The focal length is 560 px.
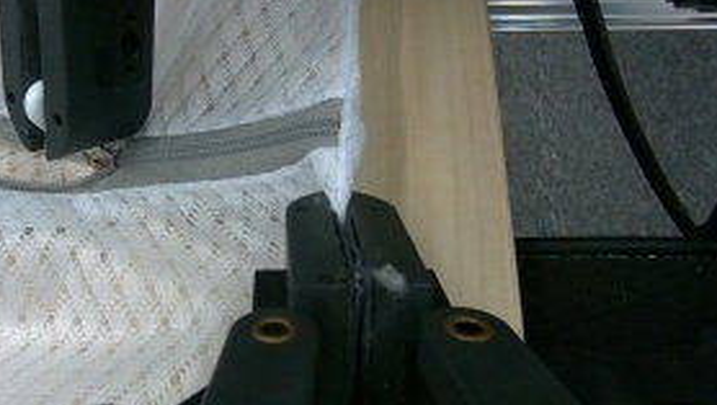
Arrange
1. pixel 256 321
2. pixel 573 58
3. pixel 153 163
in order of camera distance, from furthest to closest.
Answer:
pixel 573 58 → pixel 153 163 → pixel 256 321

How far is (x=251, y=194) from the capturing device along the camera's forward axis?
0.415ft

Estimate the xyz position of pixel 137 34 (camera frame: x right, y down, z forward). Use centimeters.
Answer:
(-5.2, -4.0, 12.7)

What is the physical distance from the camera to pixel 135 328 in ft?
0.39

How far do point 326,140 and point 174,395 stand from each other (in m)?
0.07

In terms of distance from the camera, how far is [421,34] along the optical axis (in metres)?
0.17

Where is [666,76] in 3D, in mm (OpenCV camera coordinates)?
(587, -244, 1151)

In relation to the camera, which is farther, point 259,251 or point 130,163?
point 130,163

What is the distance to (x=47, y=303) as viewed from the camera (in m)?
0.12

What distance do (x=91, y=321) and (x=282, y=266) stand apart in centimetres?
4.7

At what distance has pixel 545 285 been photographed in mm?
254

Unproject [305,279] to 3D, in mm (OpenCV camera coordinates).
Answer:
(-7, 10, 74)

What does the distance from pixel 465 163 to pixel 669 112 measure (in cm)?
111.3

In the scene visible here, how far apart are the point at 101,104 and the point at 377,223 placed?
0.262 ft

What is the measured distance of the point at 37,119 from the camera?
0.419 feet

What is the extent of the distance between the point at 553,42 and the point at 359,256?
1173 mm

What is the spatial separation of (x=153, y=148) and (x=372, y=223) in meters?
0.08

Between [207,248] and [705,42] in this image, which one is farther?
[705,42]

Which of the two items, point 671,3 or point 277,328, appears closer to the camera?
point 277,328

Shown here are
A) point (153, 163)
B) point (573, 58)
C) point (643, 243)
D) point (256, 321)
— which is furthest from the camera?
point (573, 58)

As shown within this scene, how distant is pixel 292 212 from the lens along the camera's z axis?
3.78 inches

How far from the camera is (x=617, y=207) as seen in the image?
0.95 metres

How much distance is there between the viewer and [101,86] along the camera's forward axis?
0.416 ft
